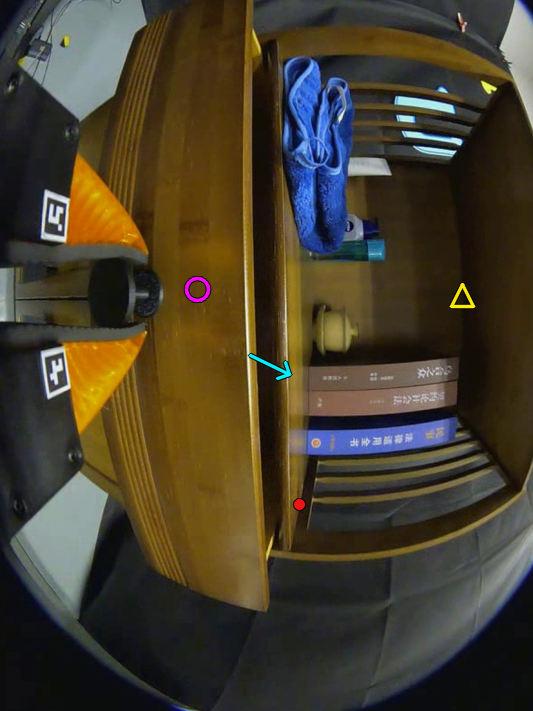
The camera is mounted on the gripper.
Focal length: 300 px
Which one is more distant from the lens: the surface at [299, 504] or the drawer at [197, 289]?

The surface at [299, 504].

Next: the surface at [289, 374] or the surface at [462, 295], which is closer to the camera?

The surface at [289, 374].

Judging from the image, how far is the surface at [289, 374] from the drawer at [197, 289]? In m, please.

Roughly 0.124 m.

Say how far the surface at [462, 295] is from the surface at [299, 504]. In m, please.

Roughly 0.512 m.

